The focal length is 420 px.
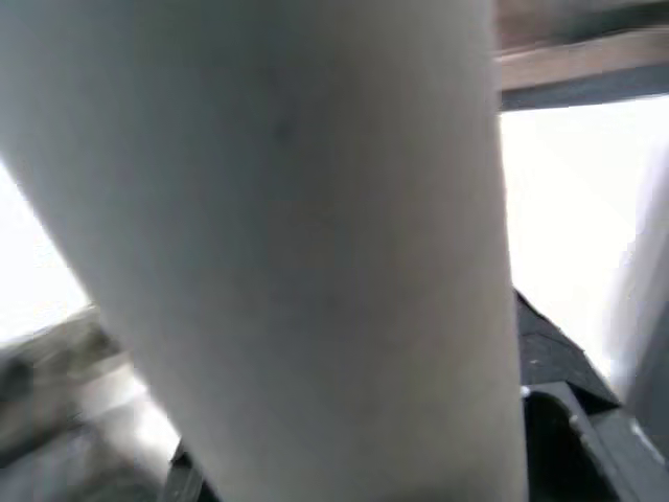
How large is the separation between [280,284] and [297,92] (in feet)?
0.060

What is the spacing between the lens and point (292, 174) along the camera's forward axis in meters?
0.039

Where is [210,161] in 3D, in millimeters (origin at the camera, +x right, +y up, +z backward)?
(-11, 8, -38)

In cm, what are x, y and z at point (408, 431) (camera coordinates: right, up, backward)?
(0.9, -2.3, -5.3)

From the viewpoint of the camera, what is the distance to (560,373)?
2.42 inches

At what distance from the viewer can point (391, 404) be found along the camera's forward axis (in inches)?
2.00

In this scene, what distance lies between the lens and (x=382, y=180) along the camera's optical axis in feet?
0.138

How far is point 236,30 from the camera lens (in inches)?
1.41

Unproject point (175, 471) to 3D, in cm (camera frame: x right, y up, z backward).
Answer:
(-2.4, -3.4, -6.3)

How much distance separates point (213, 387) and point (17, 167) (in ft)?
0.103

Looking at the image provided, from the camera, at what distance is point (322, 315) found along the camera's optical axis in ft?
0.147

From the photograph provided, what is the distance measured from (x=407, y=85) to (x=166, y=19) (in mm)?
33

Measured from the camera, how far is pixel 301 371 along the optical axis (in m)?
0.047

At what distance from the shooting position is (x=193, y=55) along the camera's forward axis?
0.036 meters

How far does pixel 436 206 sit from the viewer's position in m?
0.045

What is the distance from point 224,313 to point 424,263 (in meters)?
0.022

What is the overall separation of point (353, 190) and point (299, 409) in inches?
1.07
